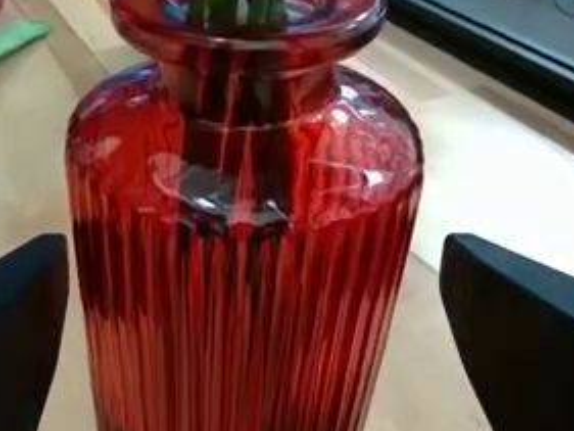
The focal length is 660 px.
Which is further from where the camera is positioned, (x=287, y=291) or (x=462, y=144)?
(x=462, y=144)

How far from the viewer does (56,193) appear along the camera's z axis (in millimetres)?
272

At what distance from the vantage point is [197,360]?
9.3cm

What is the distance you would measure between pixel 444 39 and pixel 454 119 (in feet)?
0.274

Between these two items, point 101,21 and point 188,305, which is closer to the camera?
point 188,305

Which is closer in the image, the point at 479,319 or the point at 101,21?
the point at 479,319

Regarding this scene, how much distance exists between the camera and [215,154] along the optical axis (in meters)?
0.084

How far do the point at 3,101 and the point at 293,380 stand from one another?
29.1 centimetres

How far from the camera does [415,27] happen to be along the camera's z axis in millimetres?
426

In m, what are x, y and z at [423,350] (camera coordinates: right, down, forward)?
(0.043, 0.043, 0.224)

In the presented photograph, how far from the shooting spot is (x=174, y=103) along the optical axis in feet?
0.285

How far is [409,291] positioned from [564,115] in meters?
0.160

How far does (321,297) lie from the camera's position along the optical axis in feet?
0.293

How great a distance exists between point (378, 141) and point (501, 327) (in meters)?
0.030

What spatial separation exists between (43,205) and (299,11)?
0.210m

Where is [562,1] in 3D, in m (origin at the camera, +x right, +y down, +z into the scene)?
(1.135, -0.894, 2.814)

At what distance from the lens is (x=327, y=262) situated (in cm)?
8.7

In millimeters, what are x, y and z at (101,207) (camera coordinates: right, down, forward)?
(-25, -1, 88)

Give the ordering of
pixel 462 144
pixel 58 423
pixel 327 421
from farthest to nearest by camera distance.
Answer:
pixel 462 144
pixel 58 423
pixel 327 421

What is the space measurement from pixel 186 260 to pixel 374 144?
30 millimetres

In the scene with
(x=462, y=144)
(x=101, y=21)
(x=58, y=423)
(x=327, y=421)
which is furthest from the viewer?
(x=101, y=21)

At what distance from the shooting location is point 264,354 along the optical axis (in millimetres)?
92

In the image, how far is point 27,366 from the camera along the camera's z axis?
84mm
